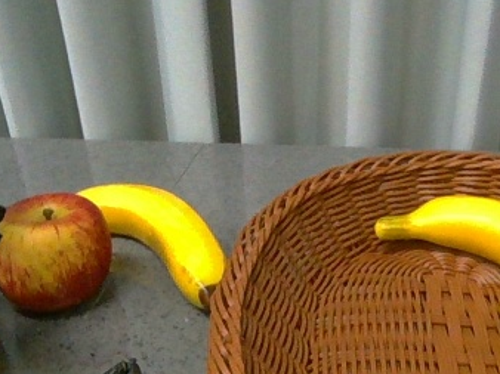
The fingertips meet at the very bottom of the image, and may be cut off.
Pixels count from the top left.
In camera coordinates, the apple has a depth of 34.4 centimetres.
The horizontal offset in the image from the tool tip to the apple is 16.4 centimetres left.
